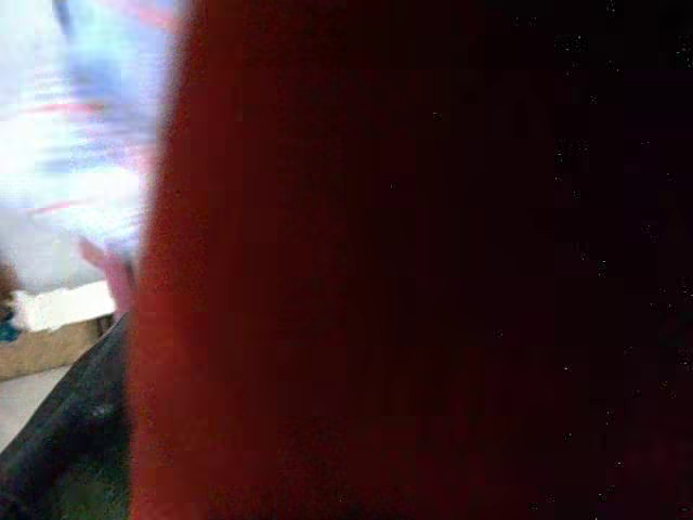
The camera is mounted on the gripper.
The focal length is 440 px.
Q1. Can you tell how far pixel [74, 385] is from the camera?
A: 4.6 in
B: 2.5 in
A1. B: 2.5 in

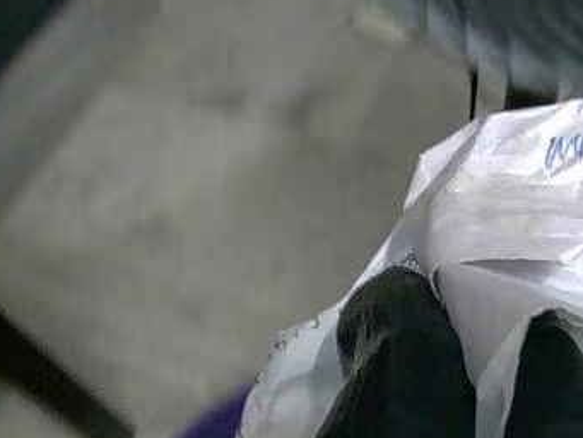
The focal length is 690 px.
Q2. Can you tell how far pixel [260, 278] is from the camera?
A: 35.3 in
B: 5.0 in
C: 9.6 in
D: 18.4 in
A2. A: 35.3 in

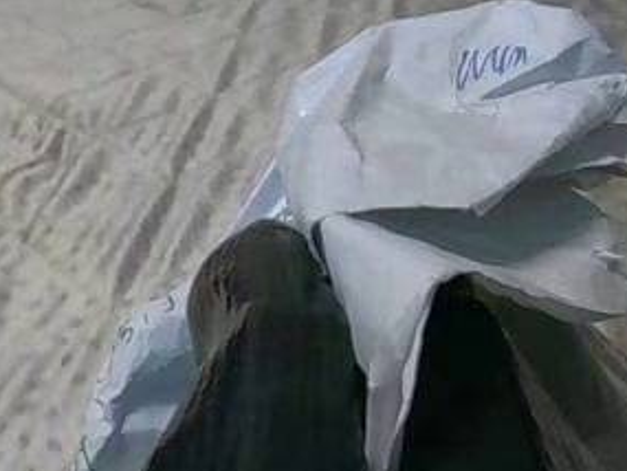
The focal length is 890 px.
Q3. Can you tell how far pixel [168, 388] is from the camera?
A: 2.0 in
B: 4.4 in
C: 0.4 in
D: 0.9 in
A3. B: 4.4 in

